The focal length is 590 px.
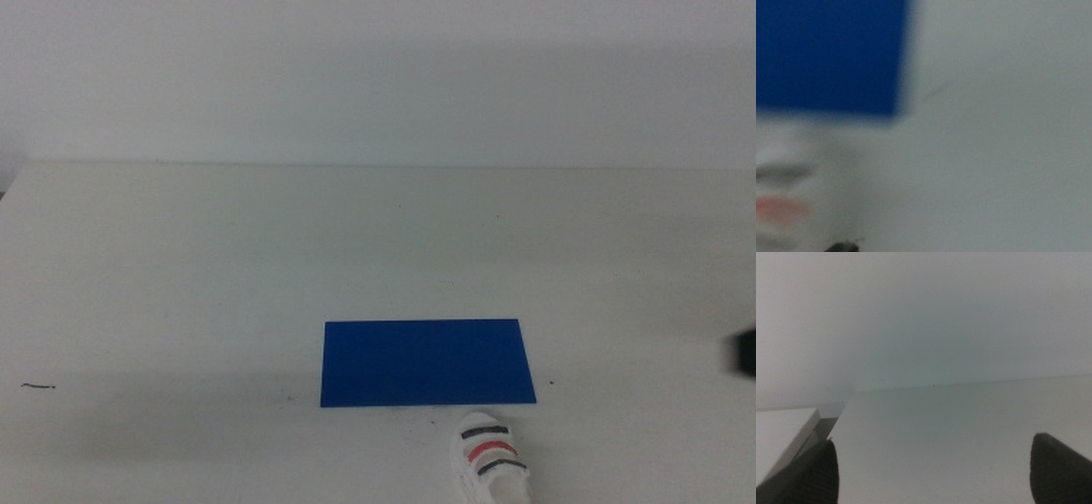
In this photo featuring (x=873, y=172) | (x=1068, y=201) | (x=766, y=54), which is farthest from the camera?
(x=766, y=54)

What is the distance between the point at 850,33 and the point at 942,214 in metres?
0.128

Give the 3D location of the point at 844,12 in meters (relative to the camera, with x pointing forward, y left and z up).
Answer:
(0.378, 0.048, 0.070)

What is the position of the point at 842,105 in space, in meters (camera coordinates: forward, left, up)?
(0.356, 0.047, 0.012)

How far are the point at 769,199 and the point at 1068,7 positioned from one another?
0.195 m

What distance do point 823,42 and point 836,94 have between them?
1.46 inches

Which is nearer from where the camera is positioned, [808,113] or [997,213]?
[997,213]

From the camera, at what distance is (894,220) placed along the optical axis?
0.325 meters

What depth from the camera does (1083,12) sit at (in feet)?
1.107

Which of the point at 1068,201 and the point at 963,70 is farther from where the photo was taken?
the point at 963,70

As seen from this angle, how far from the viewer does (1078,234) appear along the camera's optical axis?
0.974 ft

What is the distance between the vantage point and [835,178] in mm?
337

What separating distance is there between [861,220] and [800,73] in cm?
10.0

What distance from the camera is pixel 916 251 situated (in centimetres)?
31.7

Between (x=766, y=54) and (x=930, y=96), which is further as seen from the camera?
(x=766, y=54)

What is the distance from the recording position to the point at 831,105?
1.174 feet

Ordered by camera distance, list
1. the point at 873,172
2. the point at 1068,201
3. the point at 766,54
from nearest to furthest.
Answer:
1. the point at 1068,201
2. the point at 873,172
3. the point at 766,54

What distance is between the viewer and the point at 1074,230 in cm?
29.8

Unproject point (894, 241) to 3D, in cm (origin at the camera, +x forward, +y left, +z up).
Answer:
(32.1, 1.6, -6.2)

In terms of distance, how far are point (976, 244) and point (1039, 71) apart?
0.103 meters

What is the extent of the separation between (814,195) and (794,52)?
10.3 centimetres

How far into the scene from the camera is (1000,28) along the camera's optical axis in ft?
1.140

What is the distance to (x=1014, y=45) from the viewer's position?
341 mm
